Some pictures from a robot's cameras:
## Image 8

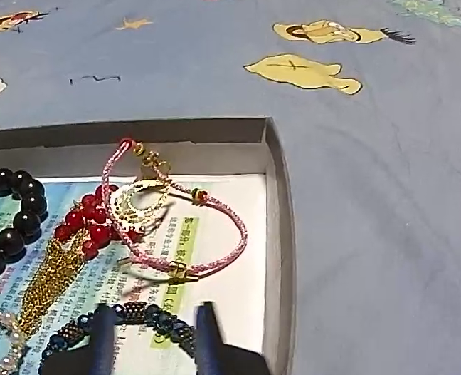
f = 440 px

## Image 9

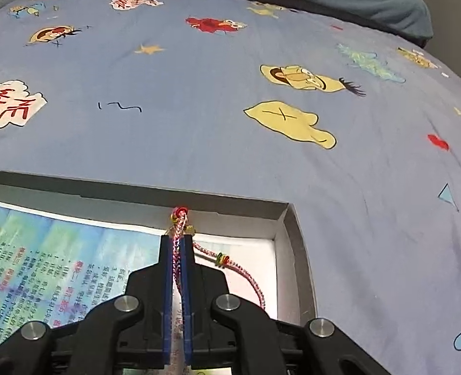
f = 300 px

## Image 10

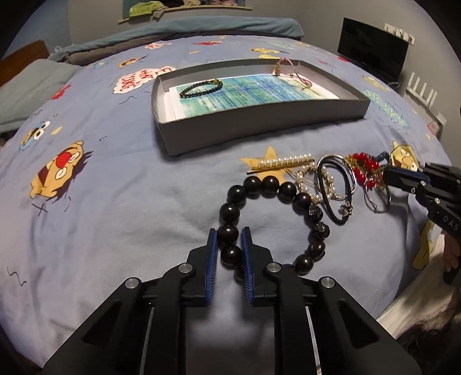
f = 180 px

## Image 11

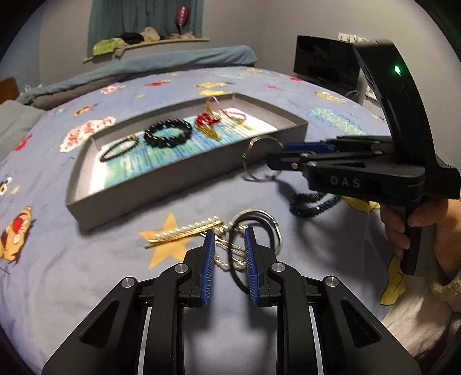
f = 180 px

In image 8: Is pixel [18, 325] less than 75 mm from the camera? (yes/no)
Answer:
no
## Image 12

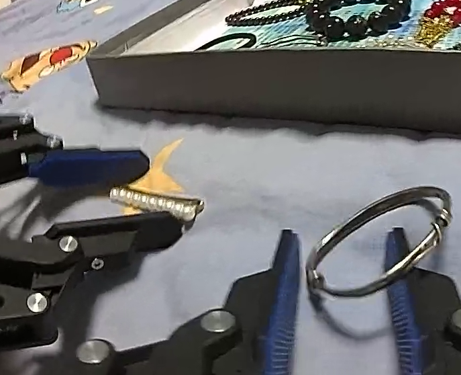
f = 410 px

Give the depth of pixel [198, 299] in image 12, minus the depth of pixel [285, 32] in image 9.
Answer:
-443 mm
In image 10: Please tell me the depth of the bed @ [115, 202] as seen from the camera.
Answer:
122 mm
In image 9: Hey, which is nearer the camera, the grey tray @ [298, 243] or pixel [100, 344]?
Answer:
pixel [100, 344]
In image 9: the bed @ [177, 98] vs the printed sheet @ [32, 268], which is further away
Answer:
the bed
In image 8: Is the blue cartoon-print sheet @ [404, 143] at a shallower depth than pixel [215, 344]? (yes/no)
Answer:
no
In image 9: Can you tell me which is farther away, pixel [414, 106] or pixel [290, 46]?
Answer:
pixel [290, 46]
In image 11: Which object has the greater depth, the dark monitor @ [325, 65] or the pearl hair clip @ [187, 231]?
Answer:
the dark monitor
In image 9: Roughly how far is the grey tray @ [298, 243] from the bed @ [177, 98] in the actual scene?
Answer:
225 mm
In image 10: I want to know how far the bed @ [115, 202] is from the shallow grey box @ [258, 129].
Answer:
146 mm
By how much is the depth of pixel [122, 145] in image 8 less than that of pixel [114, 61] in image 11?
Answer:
1091 mm
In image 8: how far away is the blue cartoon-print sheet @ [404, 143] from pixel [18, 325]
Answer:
244 mm
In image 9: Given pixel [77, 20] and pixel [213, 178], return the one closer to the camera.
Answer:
pixel [213, 178]
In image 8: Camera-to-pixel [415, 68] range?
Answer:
376 mm
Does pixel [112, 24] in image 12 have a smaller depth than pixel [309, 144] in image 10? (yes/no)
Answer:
no
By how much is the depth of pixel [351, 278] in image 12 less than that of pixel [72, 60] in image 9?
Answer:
256 mm
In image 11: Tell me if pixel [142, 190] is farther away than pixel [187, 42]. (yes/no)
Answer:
no
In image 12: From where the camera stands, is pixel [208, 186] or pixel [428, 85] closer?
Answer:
pixel [428, 85]
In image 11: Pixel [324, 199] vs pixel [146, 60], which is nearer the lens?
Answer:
pixel [324, 199]
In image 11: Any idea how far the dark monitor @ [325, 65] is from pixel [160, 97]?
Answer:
1472 mm
